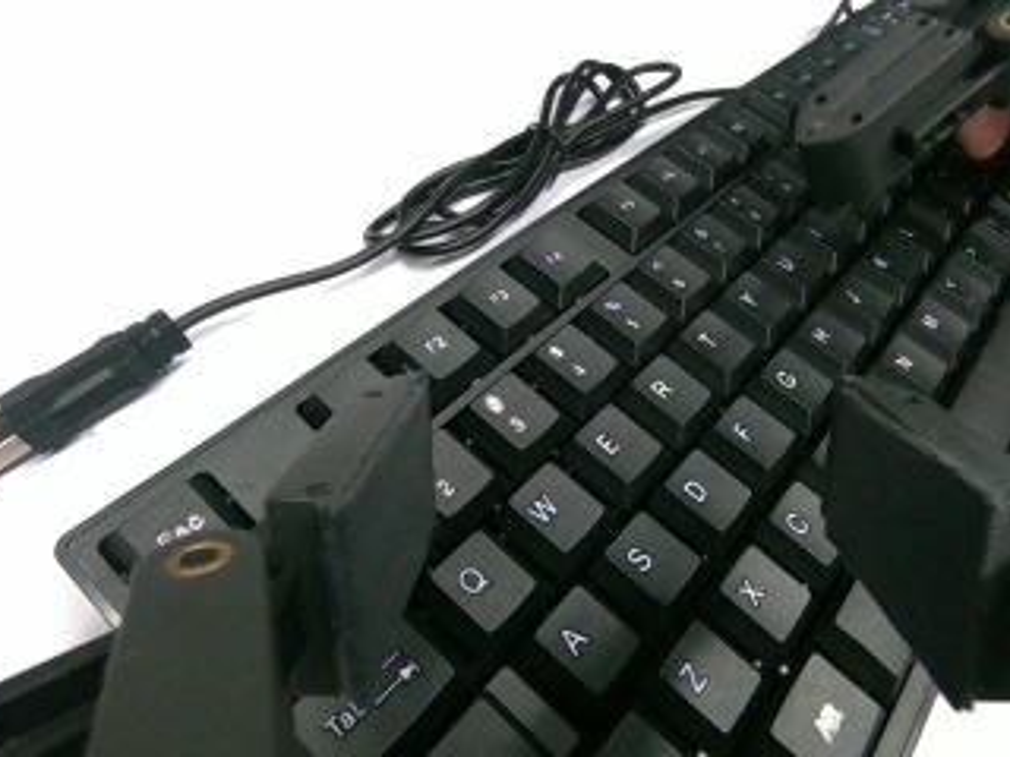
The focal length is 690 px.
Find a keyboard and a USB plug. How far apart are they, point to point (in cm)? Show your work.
Keyboard: pixel (648, 619), depth ≈ 11.9 cm
USB plug: pixel (61, 402), depth ≈ 13.2 cm
Offset across the image ≈ 11.9 cm
Depth offset = 13.2 − 11.9 = 1.3 cm
Distance = √(offset across the image² + depth offset²) = √(11.9² + 1.3²) = 12.0 cm
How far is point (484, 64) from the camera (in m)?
0.247
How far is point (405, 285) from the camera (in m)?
0.177
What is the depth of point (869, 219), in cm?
19.6
